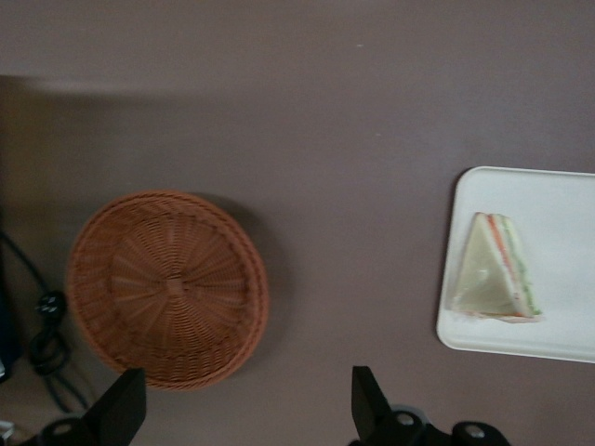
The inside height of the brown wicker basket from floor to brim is 4 centimetres.
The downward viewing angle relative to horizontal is 82°.
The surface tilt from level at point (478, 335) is 1°.
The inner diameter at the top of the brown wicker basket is 27 centimetres.
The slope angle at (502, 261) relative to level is 2°.
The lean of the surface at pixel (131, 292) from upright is 87°.
